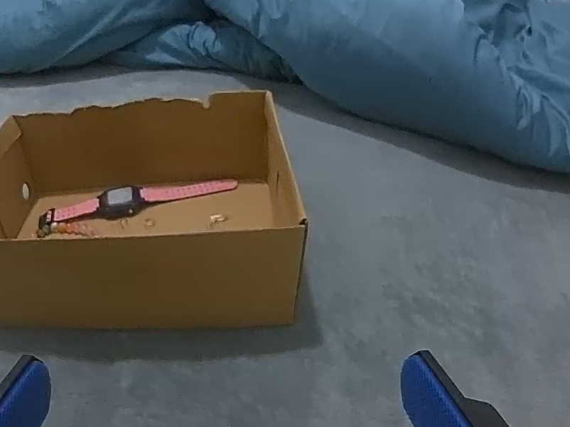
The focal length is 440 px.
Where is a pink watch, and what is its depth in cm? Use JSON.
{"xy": [119, 201], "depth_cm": 46.7}
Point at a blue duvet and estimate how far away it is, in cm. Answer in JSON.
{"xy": [447, 47], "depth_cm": 43.8}
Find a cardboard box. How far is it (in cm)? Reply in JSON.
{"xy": [170, 265], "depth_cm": 30.3}
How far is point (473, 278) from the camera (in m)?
0.387
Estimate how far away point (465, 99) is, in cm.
45.9
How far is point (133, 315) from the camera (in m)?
0.345
